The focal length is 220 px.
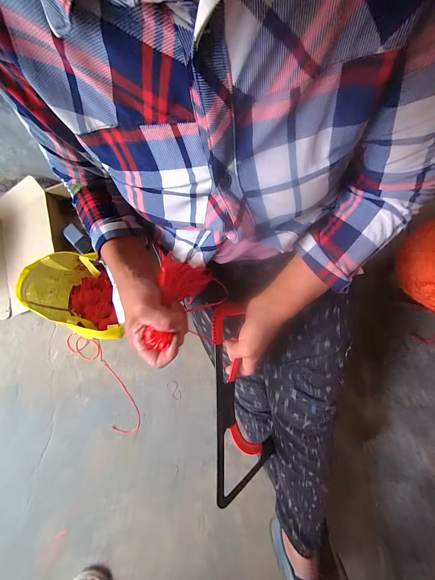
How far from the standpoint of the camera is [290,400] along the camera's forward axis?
40.9 cm

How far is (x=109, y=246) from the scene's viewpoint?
0.999ft

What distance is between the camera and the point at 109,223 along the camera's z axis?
320mm

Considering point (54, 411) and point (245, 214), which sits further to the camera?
point (54, 411)

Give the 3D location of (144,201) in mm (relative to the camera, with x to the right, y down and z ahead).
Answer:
(-92, -111, 279)

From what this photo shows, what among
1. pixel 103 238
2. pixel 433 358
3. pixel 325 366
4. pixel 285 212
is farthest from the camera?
pixel 433 358

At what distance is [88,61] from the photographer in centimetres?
17.2

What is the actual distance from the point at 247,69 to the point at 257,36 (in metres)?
0.017

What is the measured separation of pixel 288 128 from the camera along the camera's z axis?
0.194 metres

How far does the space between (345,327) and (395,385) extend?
0.544 m

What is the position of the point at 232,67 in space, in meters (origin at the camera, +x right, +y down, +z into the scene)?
(0.011, -0.161, 0.160)

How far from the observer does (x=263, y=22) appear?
0.140 meters

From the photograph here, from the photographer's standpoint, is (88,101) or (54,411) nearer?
(88,101)

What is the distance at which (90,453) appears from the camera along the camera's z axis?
67.2cm

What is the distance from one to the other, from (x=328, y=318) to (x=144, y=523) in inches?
31.05

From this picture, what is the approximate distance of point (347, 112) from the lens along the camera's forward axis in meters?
0.180

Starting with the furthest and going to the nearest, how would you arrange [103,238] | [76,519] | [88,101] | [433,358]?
[433,358] → [76,519] → [103,238] → [88,101]

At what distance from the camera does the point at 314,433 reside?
0.406 metres

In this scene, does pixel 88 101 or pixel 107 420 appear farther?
pixel 107 420

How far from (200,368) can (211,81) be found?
69.6cm

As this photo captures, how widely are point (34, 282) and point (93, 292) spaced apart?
0.144 meters

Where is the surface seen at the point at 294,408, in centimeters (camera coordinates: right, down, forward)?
(14.1, 21.7, 40.6)

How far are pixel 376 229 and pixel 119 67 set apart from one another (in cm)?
29.7
